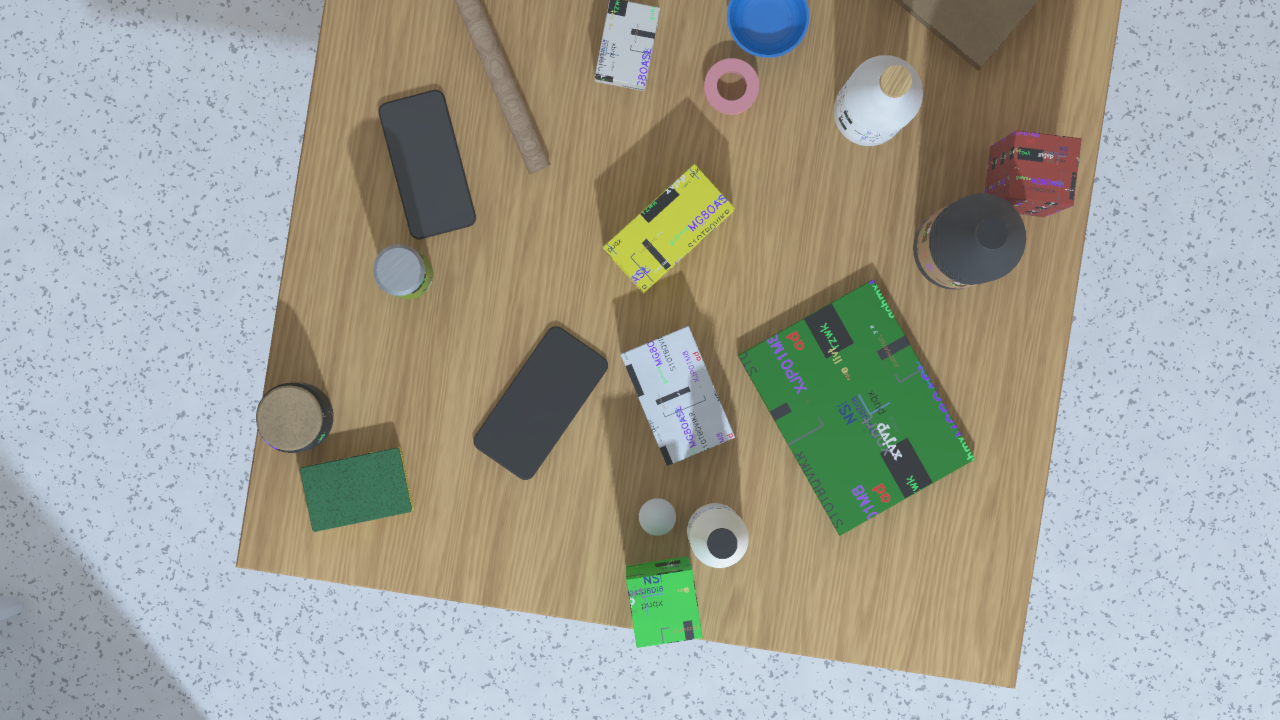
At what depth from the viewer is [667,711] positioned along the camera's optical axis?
153.84 inches

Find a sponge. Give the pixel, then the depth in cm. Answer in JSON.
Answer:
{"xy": [356, 489], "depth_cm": 292.7}

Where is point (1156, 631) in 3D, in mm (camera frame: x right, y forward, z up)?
(732, 3912, -385)

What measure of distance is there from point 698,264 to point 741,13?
273 mm

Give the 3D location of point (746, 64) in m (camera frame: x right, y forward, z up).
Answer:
(0.114, 2.944, 0.315)

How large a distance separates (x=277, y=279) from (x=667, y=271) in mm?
1098

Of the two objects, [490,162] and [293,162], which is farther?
[293,162]

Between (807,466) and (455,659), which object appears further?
(455,659)

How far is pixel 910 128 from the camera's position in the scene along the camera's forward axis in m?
2.964

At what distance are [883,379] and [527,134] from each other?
1.509ft

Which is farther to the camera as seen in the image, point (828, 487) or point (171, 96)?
point (171, 96)

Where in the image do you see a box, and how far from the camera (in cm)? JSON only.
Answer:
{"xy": [627, 44], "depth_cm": 291.2}

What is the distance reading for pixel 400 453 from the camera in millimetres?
2930

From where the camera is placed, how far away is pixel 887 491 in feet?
9.649

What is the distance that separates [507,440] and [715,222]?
32.5 centimetres

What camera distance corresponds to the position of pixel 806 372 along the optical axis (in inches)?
115.81

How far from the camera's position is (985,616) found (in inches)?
116.57

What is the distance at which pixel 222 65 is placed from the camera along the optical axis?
391.0cm

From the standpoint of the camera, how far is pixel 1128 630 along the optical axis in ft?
12.833
